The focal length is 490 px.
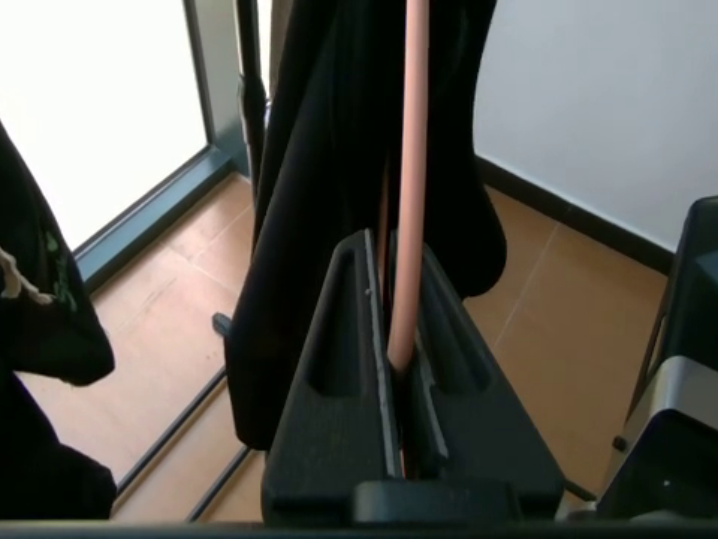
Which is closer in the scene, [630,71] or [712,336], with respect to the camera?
[712,336]

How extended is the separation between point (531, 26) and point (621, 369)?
91.6cm

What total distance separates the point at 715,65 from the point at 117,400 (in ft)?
5.12

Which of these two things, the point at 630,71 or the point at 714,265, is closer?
the point at 714,265

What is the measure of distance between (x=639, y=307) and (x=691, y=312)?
114.3 centimetres

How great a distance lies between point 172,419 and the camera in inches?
43.92

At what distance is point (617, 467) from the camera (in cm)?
37.1

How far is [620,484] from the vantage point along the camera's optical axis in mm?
364

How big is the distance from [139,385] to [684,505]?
3.681ft

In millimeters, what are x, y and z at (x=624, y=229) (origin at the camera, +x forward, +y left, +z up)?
(1463, -791, 119)

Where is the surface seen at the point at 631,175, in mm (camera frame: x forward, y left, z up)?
(1350, -751, 259)

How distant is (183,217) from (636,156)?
1287 millimetres

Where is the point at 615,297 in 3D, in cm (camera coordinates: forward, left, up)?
(143.0, -74.7, -8.0)

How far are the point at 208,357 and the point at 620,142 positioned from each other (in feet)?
3.99

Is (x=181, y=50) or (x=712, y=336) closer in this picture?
(x=712, y=336)

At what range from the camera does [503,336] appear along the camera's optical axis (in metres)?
1.32

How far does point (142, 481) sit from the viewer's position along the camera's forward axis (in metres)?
1.03

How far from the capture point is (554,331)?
1346 mm

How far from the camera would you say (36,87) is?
1047 millimetres

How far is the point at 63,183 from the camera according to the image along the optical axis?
4.037 feet

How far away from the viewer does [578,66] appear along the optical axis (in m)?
1.22
